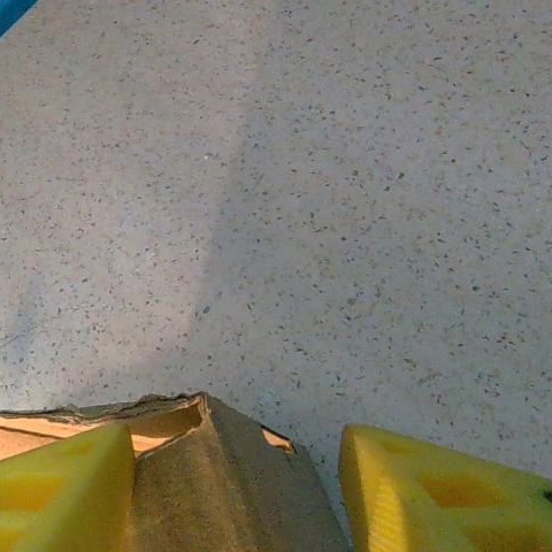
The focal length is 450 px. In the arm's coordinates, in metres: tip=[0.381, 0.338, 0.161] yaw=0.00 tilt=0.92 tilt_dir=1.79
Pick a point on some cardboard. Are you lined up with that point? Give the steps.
Cardboard: pixel (223, 483)
Going straight down, the gripper lands at: (236, 447)
Gap right in the image: about -0.001 m
Gap up in the image: about -0.007 m
Image right, in the arm's axes = (cos(yaw), sin(yaw)) = (cos(0.00), sin(0.00)) = (1.000, 0.000)
Image up, in the arm's axes = (-sin(yaw), cos(yaw)) = (0.000, 1.000)
Move = gap right * image right + gap up * image up = -0.001 * (1.000, 0.000) + (-0.007) * (0.000, 1.000) = (-0.001, -0.007) m
New position = tip + move = (0.381, 0.338) + (-0.001, -0.007) = (0.380, 0.331) m
Distance to move = sqrt((-0.001)^2 + (-0.007)^2) = 0.007 m
Lined up (within 0.02 m)? 0.007 < 0.02, so yes
